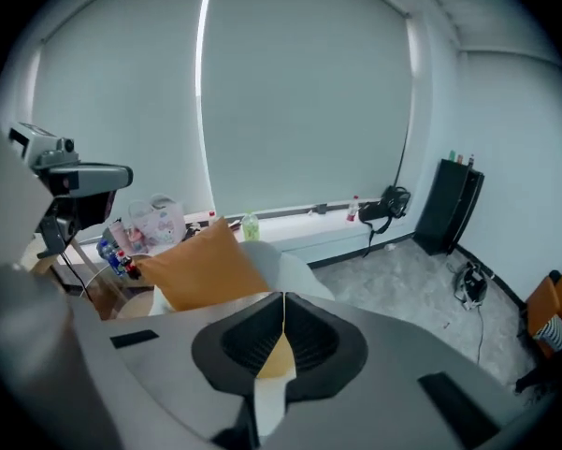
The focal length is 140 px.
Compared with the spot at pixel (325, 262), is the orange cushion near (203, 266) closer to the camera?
Yes
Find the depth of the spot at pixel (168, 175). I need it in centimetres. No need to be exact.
74 cm
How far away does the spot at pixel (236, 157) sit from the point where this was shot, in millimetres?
758 mm
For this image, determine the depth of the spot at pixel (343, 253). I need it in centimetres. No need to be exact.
113 cm
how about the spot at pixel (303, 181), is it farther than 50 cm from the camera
Yes
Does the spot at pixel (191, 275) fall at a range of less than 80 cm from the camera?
Yes
